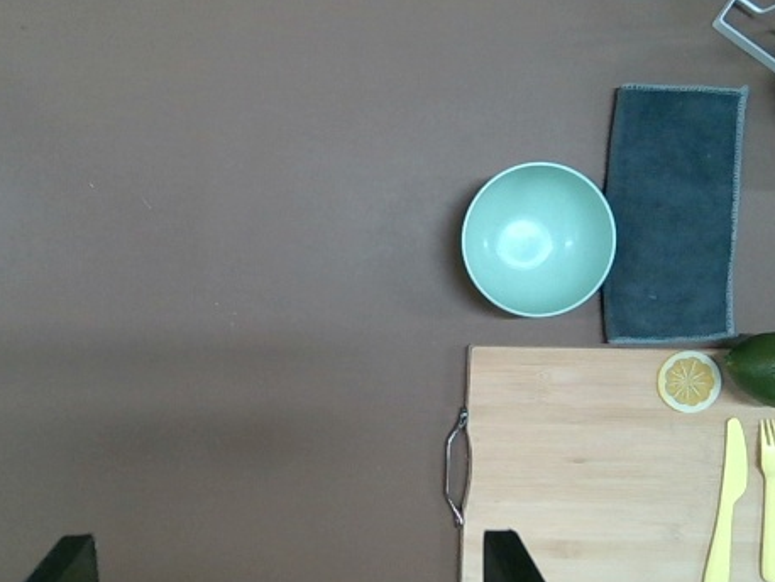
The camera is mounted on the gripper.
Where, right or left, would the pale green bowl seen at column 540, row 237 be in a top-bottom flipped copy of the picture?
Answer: Right
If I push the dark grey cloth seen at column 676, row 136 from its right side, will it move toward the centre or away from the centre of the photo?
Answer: Toward the centre
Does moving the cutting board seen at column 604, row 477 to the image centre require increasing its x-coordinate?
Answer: No
